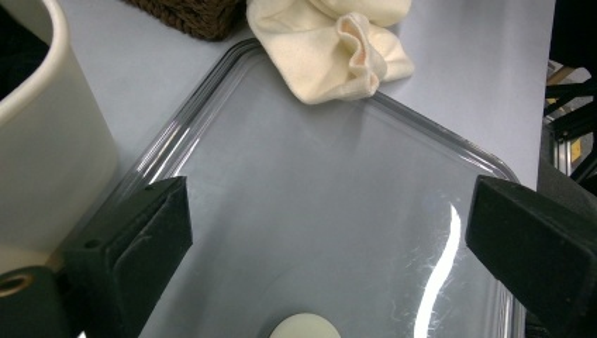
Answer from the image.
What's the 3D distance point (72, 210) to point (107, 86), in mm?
70 mm.
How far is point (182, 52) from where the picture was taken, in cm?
17.0 cm.
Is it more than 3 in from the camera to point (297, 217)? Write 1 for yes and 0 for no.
1
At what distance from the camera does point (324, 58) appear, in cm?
17.5 cm.
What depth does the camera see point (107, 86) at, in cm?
15.2 cm.
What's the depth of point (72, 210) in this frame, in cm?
11.4 cm.
